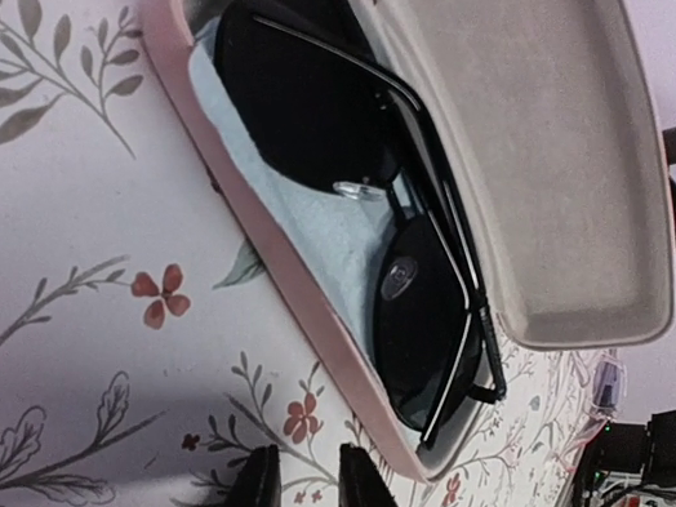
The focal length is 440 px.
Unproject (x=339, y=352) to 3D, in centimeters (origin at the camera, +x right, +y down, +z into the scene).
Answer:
(0.1, 2.3, 10.1)

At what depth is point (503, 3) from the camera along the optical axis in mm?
103

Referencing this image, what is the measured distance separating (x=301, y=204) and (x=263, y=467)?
2.33 inches

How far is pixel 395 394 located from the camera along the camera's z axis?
0.119m

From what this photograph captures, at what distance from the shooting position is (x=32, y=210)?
62 millimetres

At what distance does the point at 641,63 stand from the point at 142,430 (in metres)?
0.146

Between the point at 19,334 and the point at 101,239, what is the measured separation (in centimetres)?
2.3

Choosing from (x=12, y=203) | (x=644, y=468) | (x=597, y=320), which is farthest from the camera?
(x=644, y=468)

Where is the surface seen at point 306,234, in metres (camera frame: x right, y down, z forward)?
(-0.007, -0.005, 0.104)

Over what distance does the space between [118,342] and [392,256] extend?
7.6 centimetres

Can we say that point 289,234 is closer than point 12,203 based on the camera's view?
No

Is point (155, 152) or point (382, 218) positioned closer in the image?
point (155, 152)

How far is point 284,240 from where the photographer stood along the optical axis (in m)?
0.088

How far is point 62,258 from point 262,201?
3.9 cm

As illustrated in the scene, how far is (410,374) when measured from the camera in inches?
4.81

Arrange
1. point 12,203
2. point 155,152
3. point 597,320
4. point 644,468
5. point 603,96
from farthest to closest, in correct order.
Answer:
1. point 644,468
2. point 597,320
3. point 603,96
4. point 155,152
5. point 12,203

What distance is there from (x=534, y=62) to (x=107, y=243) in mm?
118

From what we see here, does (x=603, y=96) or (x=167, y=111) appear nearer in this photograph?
(x=167, y=111)

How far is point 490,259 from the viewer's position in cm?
14.8

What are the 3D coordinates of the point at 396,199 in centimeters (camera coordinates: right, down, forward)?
(1.7, -1.6, 12.6)

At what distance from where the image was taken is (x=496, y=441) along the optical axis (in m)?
0.204

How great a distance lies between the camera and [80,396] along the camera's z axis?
67mm

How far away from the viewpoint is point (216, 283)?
0.090 meters
